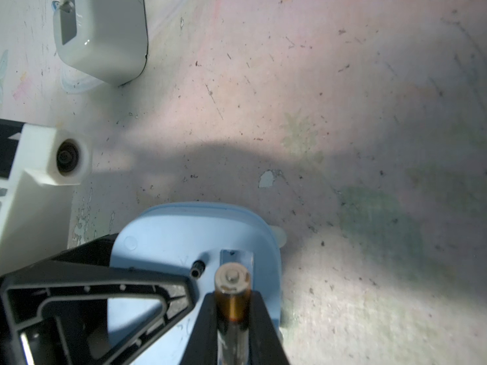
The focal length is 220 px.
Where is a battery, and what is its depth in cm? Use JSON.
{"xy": [232, 279], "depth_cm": 8.2}
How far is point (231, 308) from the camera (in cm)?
8.1
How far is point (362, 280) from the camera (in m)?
0.120
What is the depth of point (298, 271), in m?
0.137
